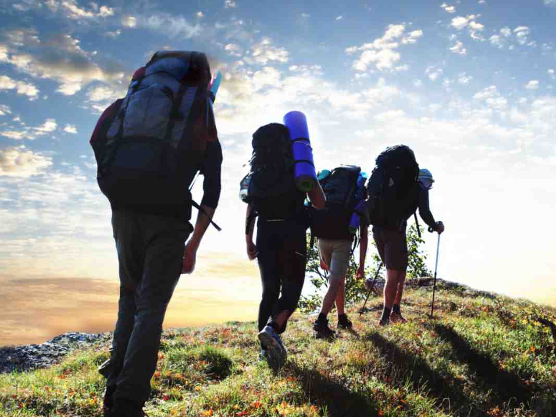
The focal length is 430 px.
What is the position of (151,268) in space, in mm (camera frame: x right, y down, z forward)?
(-1016, 478, 3423)

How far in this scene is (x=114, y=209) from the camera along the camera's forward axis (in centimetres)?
361

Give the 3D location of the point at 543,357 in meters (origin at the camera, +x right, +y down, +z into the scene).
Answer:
(4.30, 2.42, 6.89)

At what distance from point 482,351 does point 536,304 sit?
32.7 ft

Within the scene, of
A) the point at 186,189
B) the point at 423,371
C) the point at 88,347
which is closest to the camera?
the point at 186,189

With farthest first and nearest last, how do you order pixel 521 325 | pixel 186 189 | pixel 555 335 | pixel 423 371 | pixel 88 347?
1. pixel 88 347
2. pixel 521 325
3. pixel 555 335
4. pixel 423 371
5. pixel 186 189

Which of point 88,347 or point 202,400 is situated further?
point 88,347

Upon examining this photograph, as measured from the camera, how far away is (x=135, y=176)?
11.0 feet

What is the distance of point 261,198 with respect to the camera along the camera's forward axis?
17.9 ft

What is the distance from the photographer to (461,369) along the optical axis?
5712 mm

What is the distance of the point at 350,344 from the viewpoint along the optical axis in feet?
19.9

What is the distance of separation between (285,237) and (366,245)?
2678 millimetres

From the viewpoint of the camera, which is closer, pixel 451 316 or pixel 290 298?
pixel 290 298

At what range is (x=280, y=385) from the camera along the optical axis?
4.31 meters

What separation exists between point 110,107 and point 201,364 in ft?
12.9

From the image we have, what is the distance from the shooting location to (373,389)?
14.2 feet

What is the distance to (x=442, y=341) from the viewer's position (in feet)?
22.0

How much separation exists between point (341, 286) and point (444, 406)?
3315 millimetres

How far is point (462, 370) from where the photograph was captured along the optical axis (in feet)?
18.8

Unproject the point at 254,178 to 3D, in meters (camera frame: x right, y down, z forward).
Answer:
(-0.31, -0.39, 5.55)

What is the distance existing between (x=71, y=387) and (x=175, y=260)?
251cm

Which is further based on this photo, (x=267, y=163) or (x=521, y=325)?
(x=521, y=325)

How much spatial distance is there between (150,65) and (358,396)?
12.2 ft
